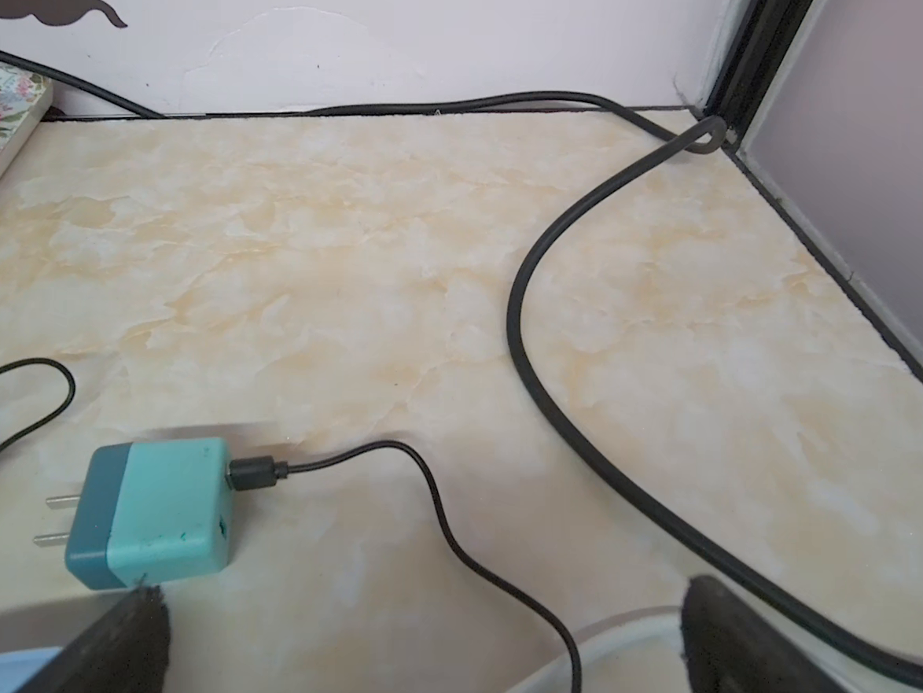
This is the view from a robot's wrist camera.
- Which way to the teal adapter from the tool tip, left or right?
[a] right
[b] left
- b
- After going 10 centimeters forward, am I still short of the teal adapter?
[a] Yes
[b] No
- b
